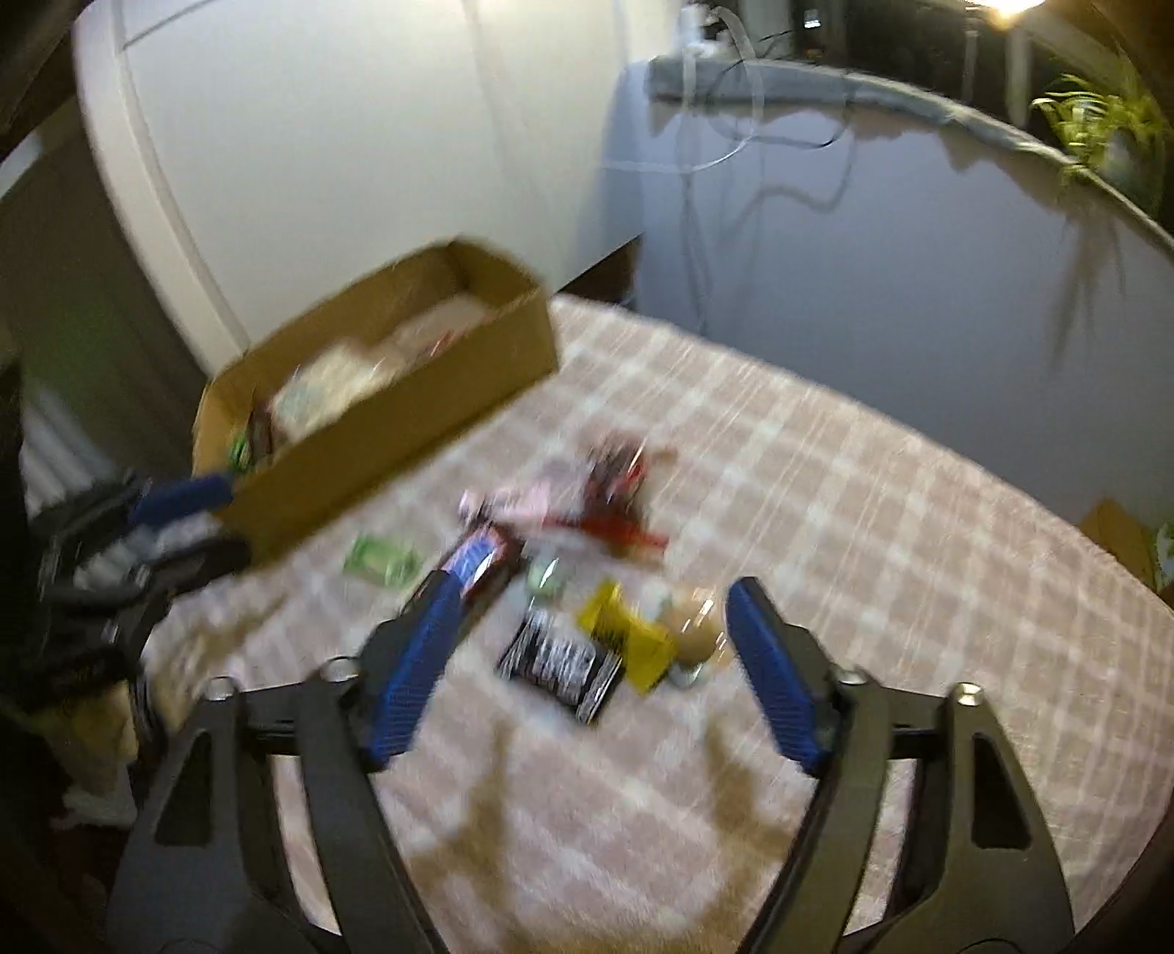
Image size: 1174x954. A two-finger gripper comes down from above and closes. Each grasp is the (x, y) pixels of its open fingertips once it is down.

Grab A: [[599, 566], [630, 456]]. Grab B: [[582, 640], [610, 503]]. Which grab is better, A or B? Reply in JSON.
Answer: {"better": "A", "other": "finger_hits_object"}

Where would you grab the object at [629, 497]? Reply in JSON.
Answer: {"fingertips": [[570, 569], [652, 458]]}

